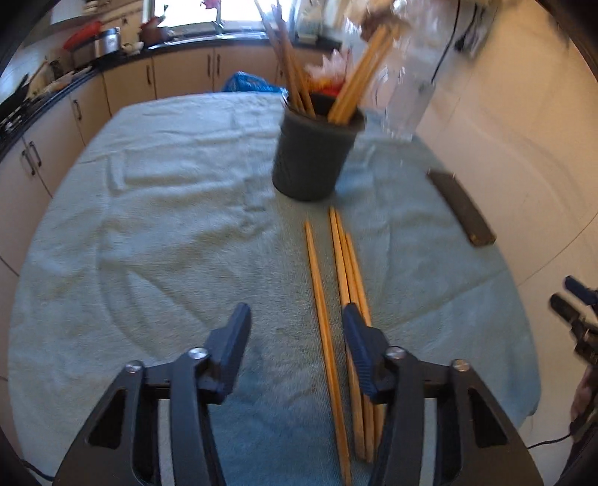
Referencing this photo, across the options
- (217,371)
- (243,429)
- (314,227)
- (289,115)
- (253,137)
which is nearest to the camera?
(217,371)

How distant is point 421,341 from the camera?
17.5 centimetres

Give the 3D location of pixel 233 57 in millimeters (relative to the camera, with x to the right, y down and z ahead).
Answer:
(-356, -1058, 901)

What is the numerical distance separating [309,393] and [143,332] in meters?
0.13

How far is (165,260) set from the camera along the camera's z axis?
0.576 ft

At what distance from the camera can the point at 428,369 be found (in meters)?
0.07

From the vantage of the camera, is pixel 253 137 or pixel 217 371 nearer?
pixel 217 371

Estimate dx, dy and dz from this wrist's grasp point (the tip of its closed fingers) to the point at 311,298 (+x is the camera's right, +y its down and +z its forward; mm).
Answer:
(11, 5, 54)

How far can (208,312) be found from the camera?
16.1cm

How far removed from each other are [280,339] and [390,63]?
3.208 feet

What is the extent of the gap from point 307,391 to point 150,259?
0.17 meters

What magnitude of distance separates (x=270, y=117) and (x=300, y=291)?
0.32m

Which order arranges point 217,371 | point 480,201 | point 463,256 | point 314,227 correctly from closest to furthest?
point 217,371, point 314,227, point 463,256, point 480,201

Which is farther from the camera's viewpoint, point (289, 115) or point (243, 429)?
point (289, 115)

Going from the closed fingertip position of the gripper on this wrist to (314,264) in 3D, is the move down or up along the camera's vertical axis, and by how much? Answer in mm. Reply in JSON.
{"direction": "up", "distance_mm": 22}

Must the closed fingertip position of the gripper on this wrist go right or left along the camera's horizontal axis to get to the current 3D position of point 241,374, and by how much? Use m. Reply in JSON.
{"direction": "left", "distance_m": 0.039}

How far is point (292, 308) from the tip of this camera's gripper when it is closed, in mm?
47

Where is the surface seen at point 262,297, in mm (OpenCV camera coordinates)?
(-27, 37, 177)

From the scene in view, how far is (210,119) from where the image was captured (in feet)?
1.06

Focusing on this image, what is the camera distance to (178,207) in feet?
0.69

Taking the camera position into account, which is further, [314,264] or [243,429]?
[314,264]

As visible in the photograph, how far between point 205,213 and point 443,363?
272mm

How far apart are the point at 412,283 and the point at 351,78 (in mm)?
223

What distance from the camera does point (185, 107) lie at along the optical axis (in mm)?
346

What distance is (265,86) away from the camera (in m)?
0.65

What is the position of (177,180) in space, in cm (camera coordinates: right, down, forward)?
(-13.9, -8.0, 23.1)

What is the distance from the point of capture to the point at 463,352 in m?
0.17
